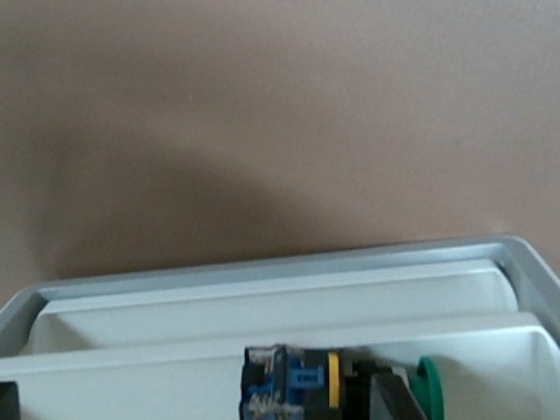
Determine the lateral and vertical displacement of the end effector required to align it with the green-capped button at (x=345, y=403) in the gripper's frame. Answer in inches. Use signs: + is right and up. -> [+2.0, -1.2]
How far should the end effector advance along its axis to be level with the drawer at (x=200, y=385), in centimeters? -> 8.5
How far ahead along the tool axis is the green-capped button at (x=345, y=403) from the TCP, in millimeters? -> 55
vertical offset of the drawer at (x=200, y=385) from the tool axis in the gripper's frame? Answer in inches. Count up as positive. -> -1.5
